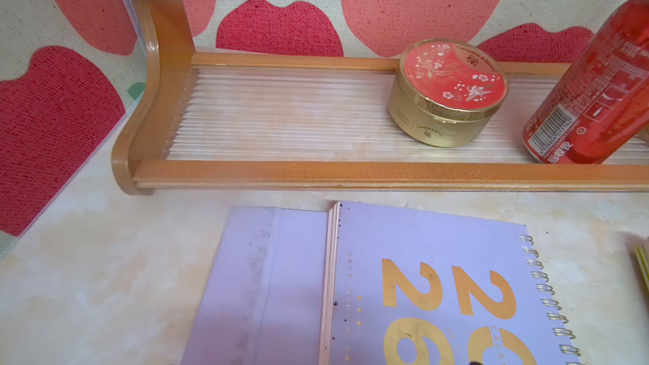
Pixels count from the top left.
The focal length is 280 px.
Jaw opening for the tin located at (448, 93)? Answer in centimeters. Around 8.9 centimeters across.
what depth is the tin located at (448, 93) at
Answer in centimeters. It's roughly 23.5 centimeters from the lens.
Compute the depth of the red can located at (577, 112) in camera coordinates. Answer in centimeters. About 20.7 centimeters from the camera.
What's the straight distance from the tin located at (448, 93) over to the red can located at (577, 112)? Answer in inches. It comes to 3.6 inches.
